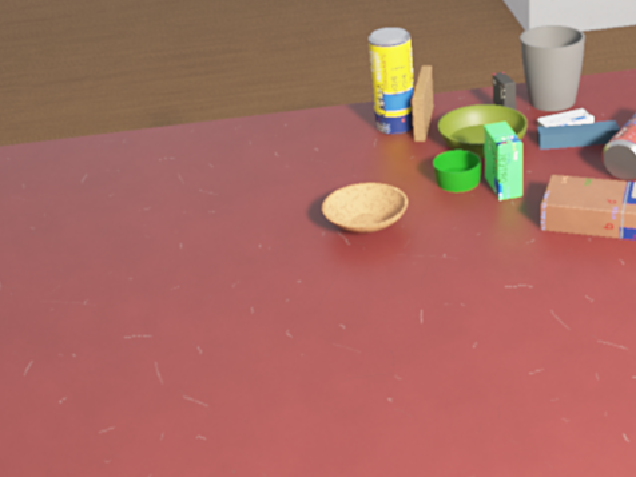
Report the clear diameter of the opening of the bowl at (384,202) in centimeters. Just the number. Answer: 9.0
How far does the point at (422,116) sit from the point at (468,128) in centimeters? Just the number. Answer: 7.2
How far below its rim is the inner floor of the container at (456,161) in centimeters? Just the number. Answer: 2.2
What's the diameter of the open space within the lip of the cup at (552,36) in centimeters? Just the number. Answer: 7.8
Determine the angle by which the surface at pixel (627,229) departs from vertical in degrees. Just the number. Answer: 0
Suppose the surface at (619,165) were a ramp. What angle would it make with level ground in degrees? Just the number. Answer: 90
